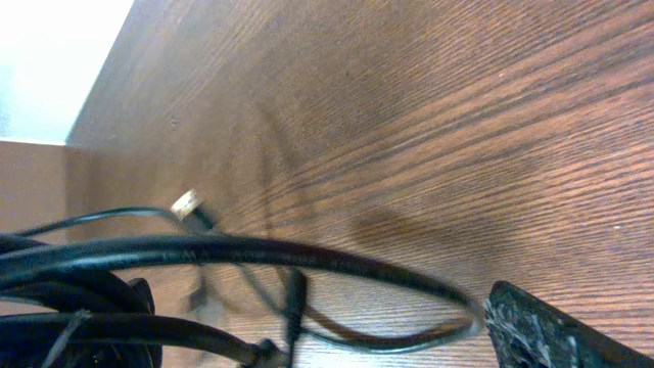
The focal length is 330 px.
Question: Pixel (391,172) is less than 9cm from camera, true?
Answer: No.

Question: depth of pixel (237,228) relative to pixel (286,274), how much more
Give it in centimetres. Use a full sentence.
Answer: The range offset of pixel (237,228) beyond pixel (286,274) is 4.5cm.

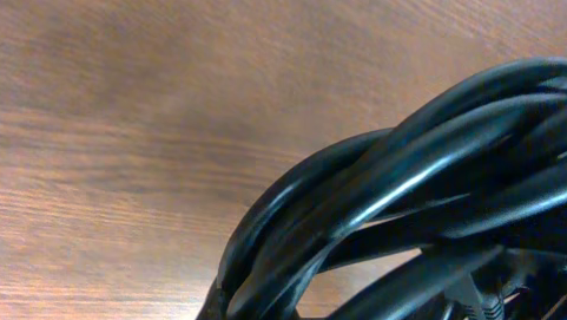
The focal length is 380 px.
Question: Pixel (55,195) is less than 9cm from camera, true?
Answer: No.

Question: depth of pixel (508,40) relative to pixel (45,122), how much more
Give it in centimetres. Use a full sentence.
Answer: The range offset of pixel (508,40) beyond pixel (45,122) is 19.0cm.

